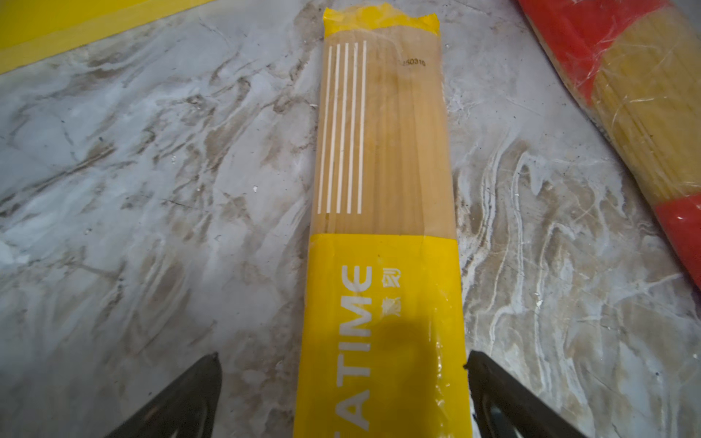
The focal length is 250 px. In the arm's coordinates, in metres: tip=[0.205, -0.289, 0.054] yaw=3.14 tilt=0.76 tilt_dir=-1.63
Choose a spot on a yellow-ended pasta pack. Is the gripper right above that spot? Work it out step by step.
Yellow-ended pasta pack: pixel (383, 377)
Going straight down, the gripper lands at: (341, 359)
Gap right in the image ≈ 0.020 m
Gap up in the image ≈ -0.008 m
Image right, in the arm's axes = (cos(yaw), sin(yaw)) = (cos(3.14), sin(3.14)) = (-1.000, 0.002)
Image up, in the arm's axes = (-sin(yaw), cos(yaw)) = (-0.002, -1.000)
Move = gap right · image right + gap up · image up = 0.020 · (-1.000, 0.002) + (-0.008) · (-0.002, -1.000) = (-0.020, 0.008) m
Goal = tip + move = (0.205, -0.289) + (-0.020, 0.008) = (0.185, -0.281) m
Distance to move = √((-0.020)² + 0.008²) = 0.022 m
Lined up (within 0.02 m)? 0.022 ≥ 0.02, so no
